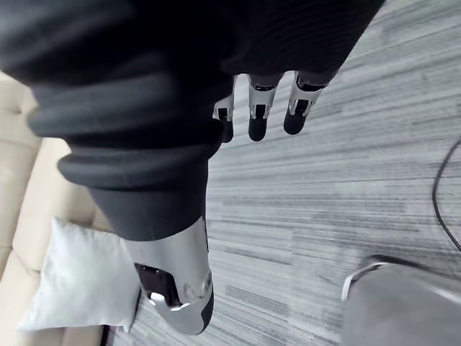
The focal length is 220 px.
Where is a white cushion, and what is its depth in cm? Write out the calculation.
Pixel: (90, 280)
Edges: (41, 275), (136, 300)
Size in pixels = √((136 − 41)² + (300 − 275)²) = 98 px
Actual size ≈ 35.5 cm
Depth = focal length × actual size / size in pixels = 220 × 35.5 / 98 = 79.7 cm
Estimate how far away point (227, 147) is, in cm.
88.1
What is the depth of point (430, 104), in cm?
48.4
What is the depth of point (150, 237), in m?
0.062
